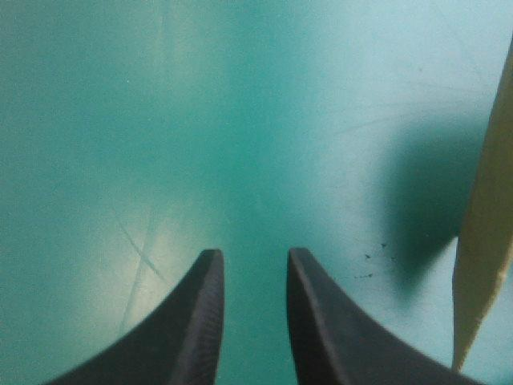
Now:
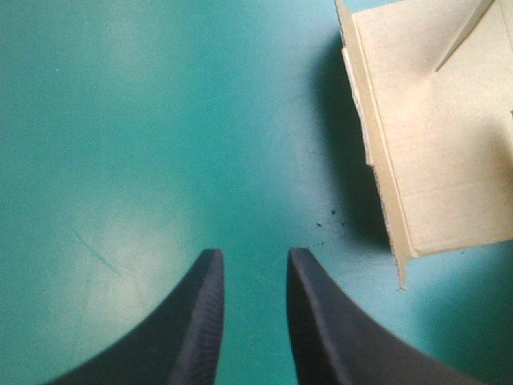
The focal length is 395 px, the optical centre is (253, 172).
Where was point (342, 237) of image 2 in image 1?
[391, 271]
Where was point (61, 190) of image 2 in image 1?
[119, 194]
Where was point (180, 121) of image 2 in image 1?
[238, 139]
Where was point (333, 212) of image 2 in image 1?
[384, 246]
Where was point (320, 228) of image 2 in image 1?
[368, 259]
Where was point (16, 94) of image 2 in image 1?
[88, 99]
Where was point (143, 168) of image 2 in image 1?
[198, 181]
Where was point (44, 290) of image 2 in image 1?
[93, 288]
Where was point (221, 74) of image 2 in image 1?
[283, 97]
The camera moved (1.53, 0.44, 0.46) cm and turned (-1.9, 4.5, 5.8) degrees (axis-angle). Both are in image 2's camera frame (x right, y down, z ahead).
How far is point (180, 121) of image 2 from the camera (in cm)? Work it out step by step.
In image 1: (238, 139)
Lens distortion: small
With the camera's turn undone = (238, 139) rotated by (1.9, -4.5, -5.8) degrees = (203, 129)
Parallax in x = 203 - 180 = 23 px
Pixels from centre = 203 - 253 = -50 px
Depth = (focal length * move right - pixels from centre * move ahead) / parallax = (395 * 1.53 - (-50) * 0.46) / 23 = (604.35 - (-23)) / 23 = 627.35 / 23 = 27.3 cm
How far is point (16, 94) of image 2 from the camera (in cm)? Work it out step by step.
In image 1: (88, 99)
Lens distortion: small
With the camera's turn undone = (88, 99) rotated by (1.9, -4.5, -5.8) degrees = (41, 102)
Parallax in x = 41 - 16 = 25 px
Pixels from centre = 41 - 253 = -212 px
Depth = (focal length * move right - pixels from centre * move ahead) / parallax = (395 * 1.53 - (-212) * 0.46) / 25 = (604.35 - (-97.52)) / 25 = 701.87 / 25 = 28.1 cm
